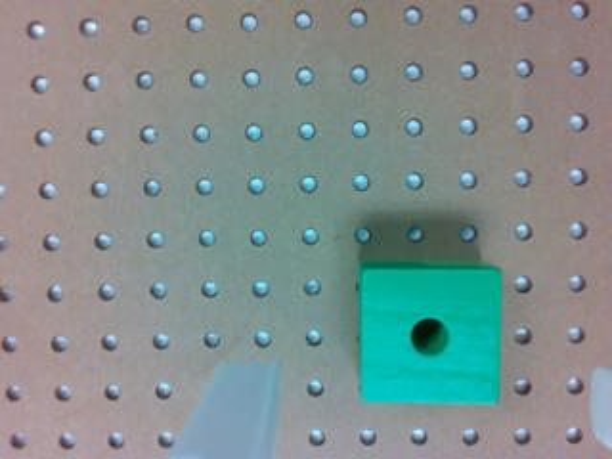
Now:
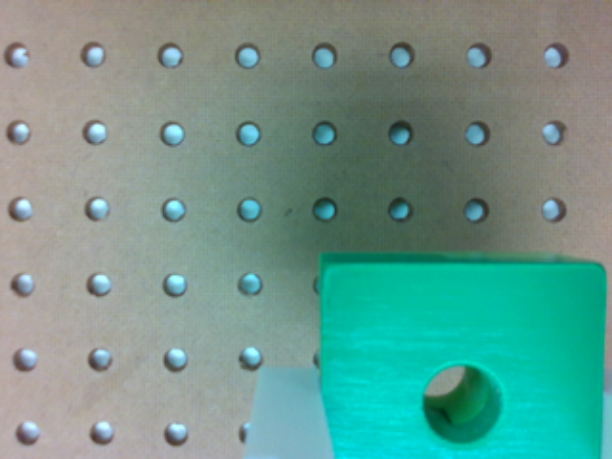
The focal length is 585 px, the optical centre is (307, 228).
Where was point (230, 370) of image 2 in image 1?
[300, 346]
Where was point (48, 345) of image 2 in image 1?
[176, 331]
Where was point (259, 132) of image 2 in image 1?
[315, 183]
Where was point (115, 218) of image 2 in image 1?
[219, 245]
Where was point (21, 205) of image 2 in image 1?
[155, 236]
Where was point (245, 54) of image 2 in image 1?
[305, 128]
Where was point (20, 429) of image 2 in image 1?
[157, 388]
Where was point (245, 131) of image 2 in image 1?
[306, 181]
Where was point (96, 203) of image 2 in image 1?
[205, 234]
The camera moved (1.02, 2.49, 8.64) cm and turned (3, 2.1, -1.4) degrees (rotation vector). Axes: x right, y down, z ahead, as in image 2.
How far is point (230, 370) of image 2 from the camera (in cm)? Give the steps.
Same point in image 1: (300, 346)
Lens distortion: small
Corrected for the turn = (300, 346) rotated by (-3, -2.1, 1.4) degrees = (275, 378)
Disparity in x = 275 - 230 = 45 px
Pixels from centre = 275 - 307 = -32 px
Depth = (focal length × move right - pixels from centre × move ahead) / disparity = (585 × 1.02 - (-32) × 8.64) / 45 = (596.7 - (-276.48)) / 45 = 873.18 / 45 = 19.4 cm
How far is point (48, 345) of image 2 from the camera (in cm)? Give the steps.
Same point in image 1: (176, 331)
Lens distortion: small
Corrected for the turn = (176, 331) rotated by (-3, -2.1, 1.4) degrees = (149, 360)
Disparity in x = 149 - 48 = 101 px
Pixels from centre = 149 - 307 = -158 px
Depth = (focal length × move right - pixels from centre × move ahead) / disparity = (585 × 1.02 - (-158) × 8.64) / 101 = (596.7 - (-1365.12)) / 101 = 1961.82 / 101 = 19.4 cm
